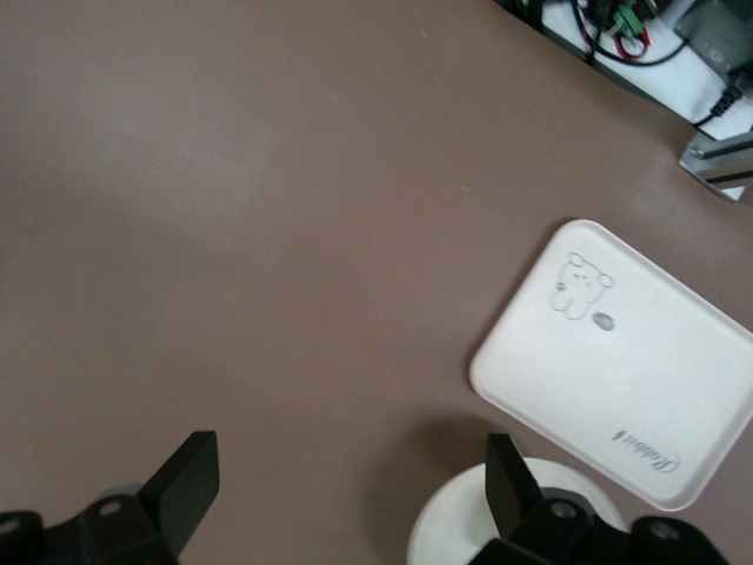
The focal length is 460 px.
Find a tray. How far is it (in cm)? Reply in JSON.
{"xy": [605, 353], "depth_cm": 49.6}
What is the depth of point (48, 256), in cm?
44.5
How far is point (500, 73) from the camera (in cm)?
46.9
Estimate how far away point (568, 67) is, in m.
0.475
